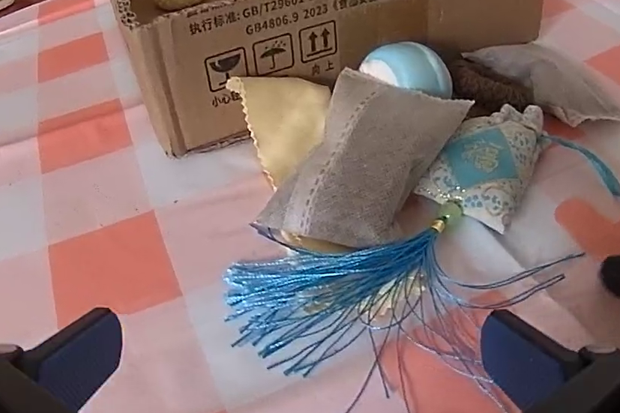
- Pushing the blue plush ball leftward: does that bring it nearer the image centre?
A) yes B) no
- A
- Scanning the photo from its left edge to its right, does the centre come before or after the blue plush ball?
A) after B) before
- B
